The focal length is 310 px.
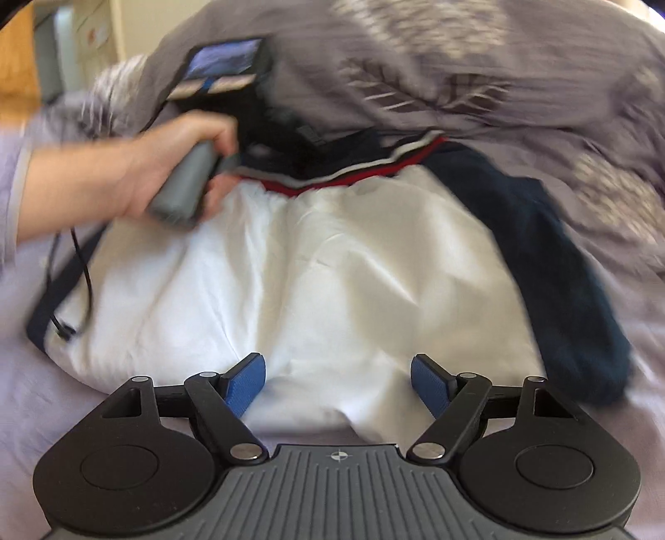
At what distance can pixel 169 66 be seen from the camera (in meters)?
0.324

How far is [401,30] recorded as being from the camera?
26.4 centimetres

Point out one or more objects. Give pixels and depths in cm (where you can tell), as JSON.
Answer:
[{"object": "bedding", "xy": [540, 104], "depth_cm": 25.8}, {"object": "shorts", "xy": [299, 274]}]

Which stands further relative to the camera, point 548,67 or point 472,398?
point 548,67

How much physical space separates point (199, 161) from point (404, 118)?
0.261 m

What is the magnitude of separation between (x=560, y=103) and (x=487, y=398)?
1.227 feet

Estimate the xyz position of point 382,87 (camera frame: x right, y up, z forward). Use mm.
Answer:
(52, 239, 307)

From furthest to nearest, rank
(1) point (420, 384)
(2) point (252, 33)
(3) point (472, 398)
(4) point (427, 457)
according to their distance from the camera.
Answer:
(2) point (252, 33) → (1) point (420, 384) → (3) point (472, 398) → (4) point (427, 457)

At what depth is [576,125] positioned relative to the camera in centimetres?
26.5

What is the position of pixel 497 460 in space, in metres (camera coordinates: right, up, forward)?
(0.032, -0.035, 0.050)

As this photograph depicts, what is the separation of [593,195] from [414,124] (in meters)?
0.231

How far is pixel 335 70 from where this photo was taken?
11.91 inches

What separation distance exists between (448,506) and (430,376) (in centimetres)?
7.1

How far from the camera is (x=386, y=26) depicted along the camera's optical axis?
10.43 inches

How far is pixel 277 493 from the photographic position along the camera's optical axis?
0.045 m

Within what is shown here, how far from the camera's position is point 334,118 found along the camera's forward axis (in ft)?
1.131

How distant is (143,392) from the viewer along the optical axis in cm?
7.3

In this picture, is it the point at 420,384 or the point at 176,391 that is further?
the point at 420,384
